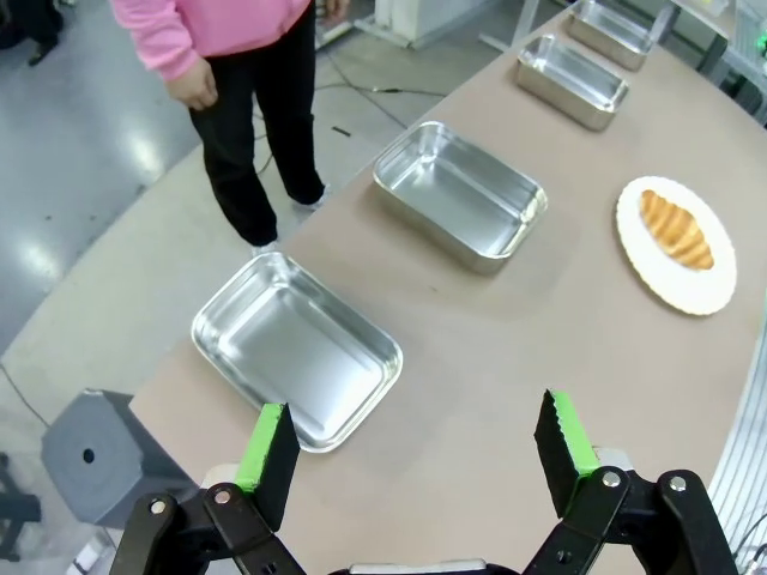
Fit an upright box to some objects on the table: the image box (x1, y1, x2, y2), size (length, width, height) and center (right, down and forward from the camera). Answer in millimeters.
- rectangular metal tray: [374, 122, 548, 273]; [186, 140, 54]; [83, -107, 496] mm

